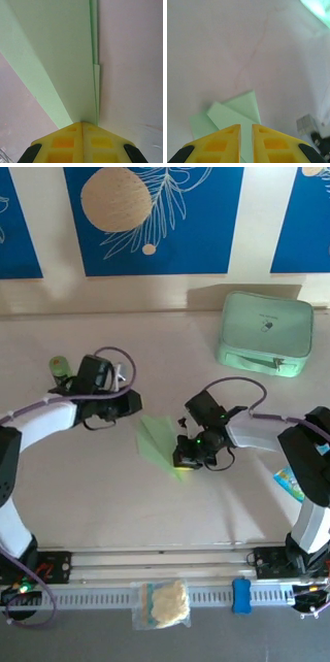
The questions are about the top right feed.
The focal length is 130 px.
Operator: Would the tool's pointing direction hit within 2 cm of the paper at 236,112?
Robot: No.
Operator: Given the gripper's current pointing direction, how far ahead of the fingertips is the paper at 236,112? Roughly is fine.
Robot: Estimated 3 in.
